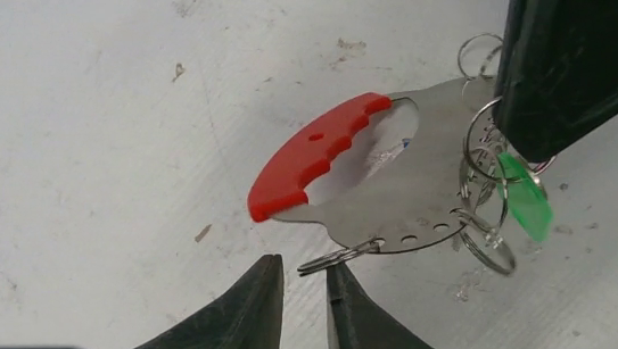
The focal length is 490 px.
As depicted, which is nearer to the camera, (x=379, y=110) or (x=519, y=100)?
(x=519, y=100)

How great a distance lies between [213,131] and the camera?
0.902 ft

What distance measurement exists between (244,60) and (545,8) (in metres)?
0.199

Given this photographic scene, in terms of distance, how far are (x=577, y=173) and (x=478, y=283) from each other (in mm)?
70

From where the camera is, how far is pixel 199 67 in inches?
11.08

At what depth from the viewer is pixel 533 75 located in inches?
4.02

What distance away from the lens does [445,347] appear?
9.21 inches

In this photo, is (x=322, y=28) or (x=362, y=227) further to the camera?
(x=322, y=28)

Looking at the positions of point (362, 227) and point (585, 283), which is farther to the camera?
point (585, 283)

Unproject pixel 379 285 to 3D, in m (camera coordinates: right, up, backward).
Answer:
(0.036, -0.056, -0.245)

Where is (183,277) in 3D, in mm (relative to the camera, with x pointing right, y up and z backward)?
(-68, -57, -268)

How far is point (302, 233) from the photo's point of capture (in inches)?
10.12

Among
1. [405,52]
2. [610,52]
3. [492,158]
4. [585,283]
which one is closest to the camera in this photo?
[610,52]

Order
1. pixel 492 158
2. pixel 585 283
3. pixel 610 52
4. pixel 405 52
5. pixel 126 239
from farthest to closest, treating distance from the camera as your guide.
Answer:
1. pixel 126 239
2. pixel 405 52
3. pixel 585 283
4. pixel 492 158
5. pixel 610 52

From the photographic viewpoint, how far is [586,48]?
98mm

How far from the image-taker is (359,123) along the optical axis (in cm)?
21.7

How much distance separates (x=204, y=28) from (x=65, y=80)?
9.1 cm

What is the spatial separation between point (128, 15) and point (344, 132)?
0.170 metres

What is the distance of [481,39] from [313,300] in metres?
0.157

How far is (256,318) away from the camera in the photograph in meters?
0.093

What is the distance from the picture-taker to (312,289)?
0.252m

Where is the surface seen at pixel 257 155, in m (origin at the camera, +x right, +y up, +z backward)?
(-0.027, 0.010, -0.267)

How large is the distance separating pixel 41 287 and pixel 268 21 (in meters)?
0.201
